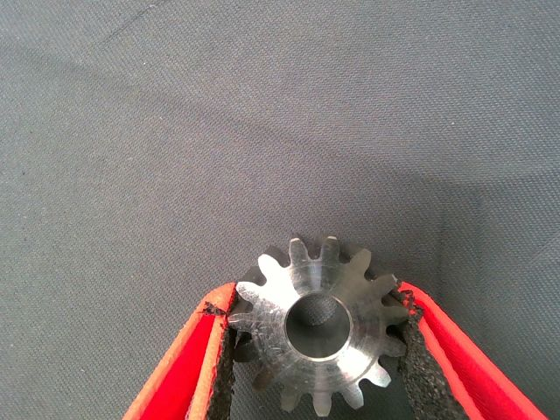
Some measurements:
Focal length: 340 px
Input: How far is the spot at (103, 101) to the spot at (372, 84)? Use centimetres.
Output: About 8.8cm.
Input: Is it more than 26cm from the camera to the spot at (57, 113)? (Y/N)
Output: N.
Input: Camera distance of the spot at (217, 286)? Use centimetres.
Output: About 10.6cm.
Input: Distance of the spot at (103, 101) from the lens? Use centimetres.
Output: About 10.9cm.
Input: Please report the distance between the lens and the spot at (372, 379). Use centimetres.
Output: About 7.5cm.
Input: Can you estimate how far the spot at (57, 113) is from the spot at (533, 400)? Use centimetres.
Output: About 17.6cm.
